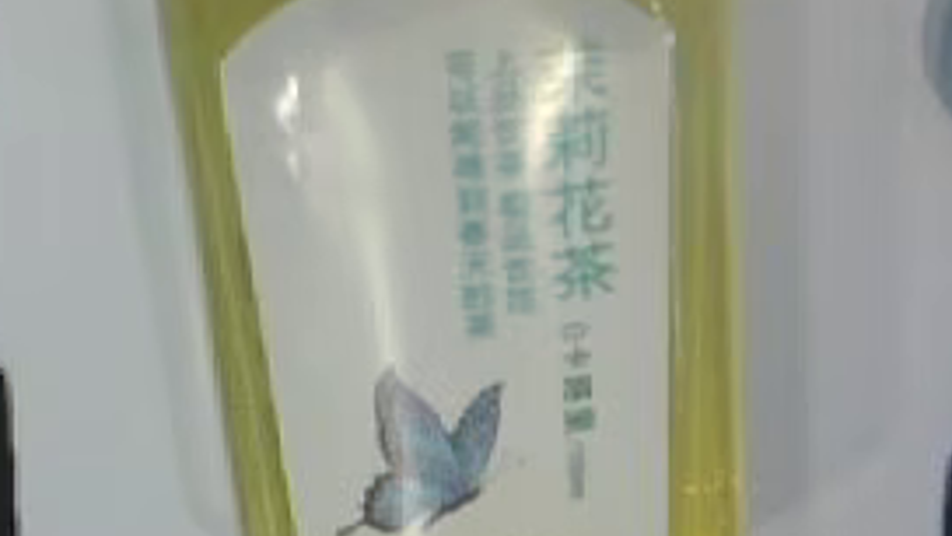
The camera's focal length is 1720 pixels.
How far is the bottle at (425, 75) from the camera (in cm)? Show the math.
Actual size ≈ 5.6 cm
Edge pixels: (172, 86), (728, 63)
Apparent size = sqrt((728 - 172)^2 + (86 - 63)^2) = 556 px
Depth = focal length * actual size / apparent size = 1720 * 5.6 / 556 = 17.3 cm
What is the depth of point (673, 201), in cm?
17.0
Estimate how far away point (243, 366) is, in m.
0.18
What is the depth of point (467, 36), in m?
0.16
